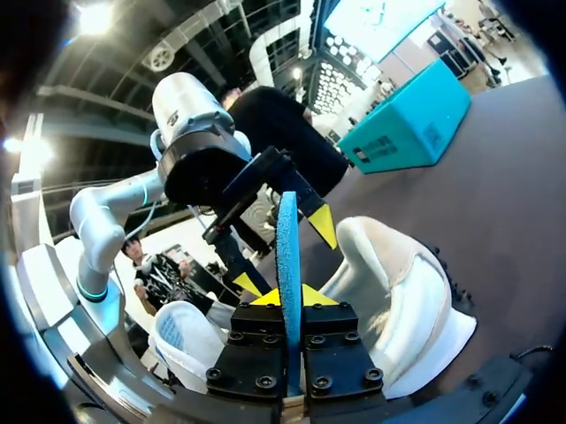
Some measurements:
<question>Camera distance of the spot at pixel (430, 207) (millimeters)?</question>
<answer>213</answer>
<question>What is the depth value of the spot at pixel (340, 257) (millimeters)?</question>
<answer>330</answer>
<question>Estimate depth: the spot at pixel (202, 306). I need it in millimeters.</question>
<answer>1230</answer>
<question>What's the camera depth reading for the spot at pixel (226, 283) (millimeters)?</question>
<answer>3174</answer>
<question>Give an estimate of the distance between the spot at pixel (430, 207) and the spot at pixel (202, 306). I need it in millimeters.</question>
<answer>1553</answer>
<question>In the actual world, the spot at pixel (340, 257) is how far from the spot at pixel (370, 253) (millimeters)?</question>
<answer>264</answer>
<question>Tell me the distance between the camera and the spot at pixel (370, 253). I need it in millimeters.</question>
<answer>77</answer>
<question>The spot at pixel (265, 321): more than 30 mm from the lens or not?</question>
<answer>yes</answer>
